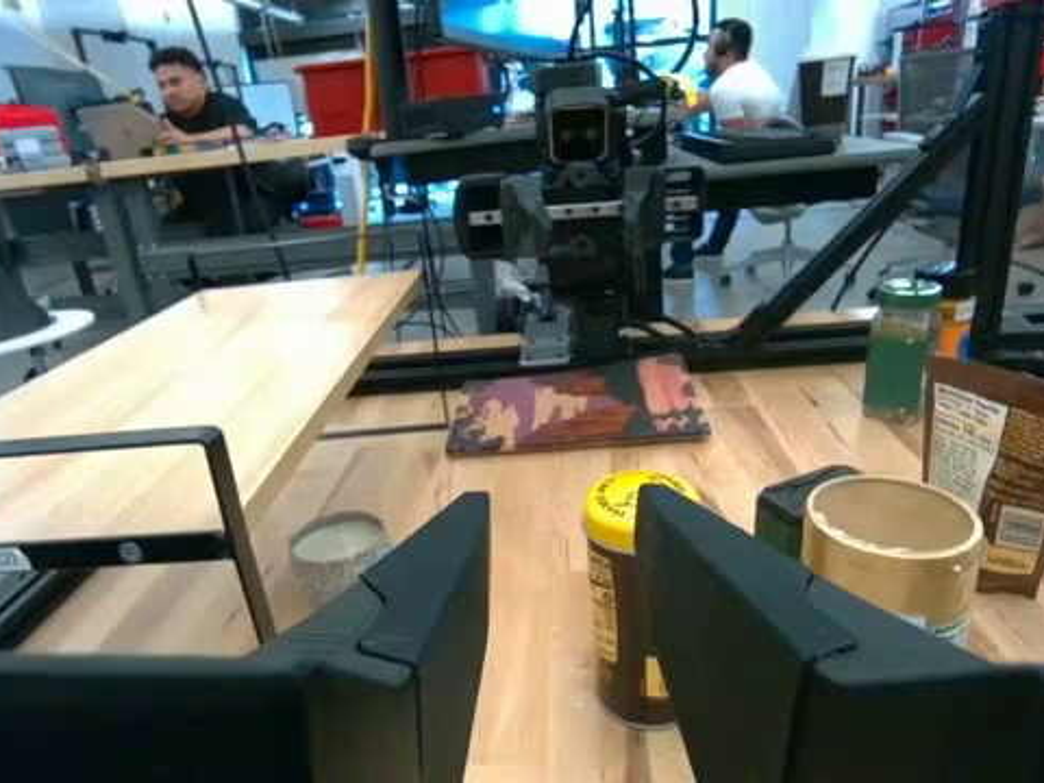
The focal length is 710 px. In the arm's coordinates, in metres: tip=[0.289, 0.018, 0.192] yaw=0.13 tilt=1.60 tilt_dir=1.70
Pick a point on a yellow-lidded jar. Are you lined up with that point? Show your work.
Yellow-lidded jar: at (634, 694)
Spot straight below the gripper: (595, 774)
Error right in the image ~ 0.028 m
Error up in the image ~ 0.157 m
Image right, in the arm's axes = (cos(yaw), sin(yaw)) = (cos(0.13), sin(0.13)) = (0.992, 0.130)
Image up, in the arm's axes = (-sin(yaw), cos(yaw)) = (-0.130, 0.992)
Move = error right * image right + error up * image up = 0.028 * (0.992, 0.130) + 0.157 * (-0.130, 0.992) = (0.007, 0.159) m
Goal = tip + move = (0.289, 0.018) + (0.007, 0.159) = (0.296, 0.177) m
Distance to move = sqrt(0.007**2 + 0.159**2) = 0.159 m
Lined up (within 0.02 m)? 0.159 >= 0.02, so no
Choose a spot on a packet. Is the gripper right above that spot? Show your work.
Packet: at (1005, 420)
Spot straight below the gripper: (595, 774)
Error right in the image ~ 0.225 m
Error up in the image ~ 0.222 m
Image right, in the arm's axes = (cos(yaw), sin(yaw)) = (cos(0.13), sin(0.13)) = (0.992, 0.130)
Image up, in the arm's axes = (-sin(yaw), cos(yaw)) = (-0.130, 0.992)
Move = error right * image right + error up * image up = 0.225 * (0.992, 0.130) + 0.222 * (-0.130, 0.992) = (0.194, 0.249) m
Goal = tip + move = (0.289, 0.018) + (0.194, 0.249) = (0.483, 0.267) m
Distance to move = sqrt(0.194**2 + 0.249**2) = 0.316 m
Lined up (within 0.02 m)? 0.316 >= 0.02, so no
